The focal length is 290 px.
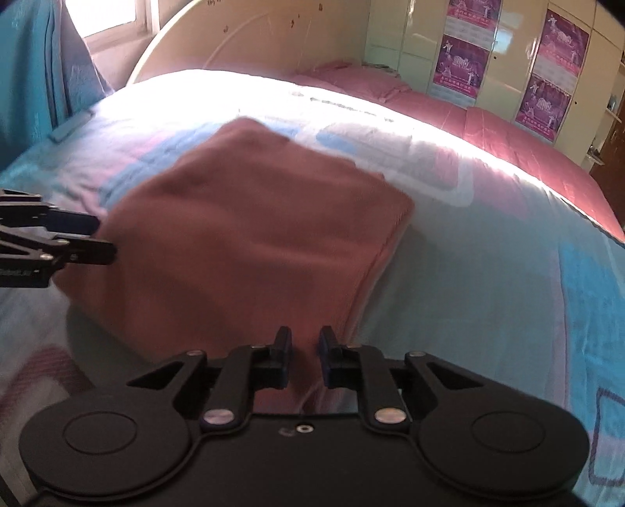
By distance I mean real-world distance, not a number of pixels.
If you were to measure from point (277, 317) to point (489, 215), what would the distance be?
27.8 centimetres

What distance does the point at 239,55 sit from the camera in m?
0.865

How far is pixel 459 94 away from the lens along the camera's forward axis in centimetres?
172.2

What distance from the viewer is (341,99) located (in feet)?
1.506

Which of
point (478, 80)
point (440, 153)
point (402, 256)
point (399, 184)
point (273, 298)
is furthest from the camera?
point (478, 80)

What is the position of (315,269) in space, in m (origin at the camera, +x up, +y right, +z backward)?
(0.001, 0.004, -0.170)

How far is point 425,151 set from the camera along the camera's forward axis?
0.361 meters

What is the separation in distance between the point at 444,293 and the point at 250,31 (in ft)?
3.829

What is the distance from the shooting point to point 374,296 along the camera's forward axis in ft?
0.689

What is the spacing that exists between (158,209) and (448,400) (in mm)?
219

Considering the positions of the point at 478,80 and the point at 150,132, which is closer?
the point at 150,132

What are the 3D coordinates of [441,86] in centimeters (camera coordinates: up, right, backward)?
(142.7, 102.5, -175.9)

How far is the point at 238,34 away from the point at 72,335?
3.664 ft

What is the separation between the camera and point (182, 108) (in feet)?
1.320

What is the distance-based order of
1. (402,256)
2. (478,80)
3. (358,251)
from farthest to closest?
(478,80), (402,256), (358,251)

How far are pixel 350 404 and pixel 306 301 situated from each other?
61 mm

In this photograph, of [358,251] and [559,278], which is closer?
[358,251]

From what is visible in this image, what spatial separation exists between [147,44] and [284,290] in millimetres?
935

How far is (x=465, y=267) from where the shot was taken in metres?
0.235

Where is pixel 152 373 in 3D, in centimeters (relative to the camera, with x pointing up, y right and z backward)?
(-3.0, -4.6, -7.3)

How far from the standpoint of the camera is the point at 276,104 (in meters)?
0.422

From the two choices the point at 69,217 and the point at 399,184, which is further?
the point at 399,184

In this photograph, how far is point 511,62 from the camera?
131.4 cm
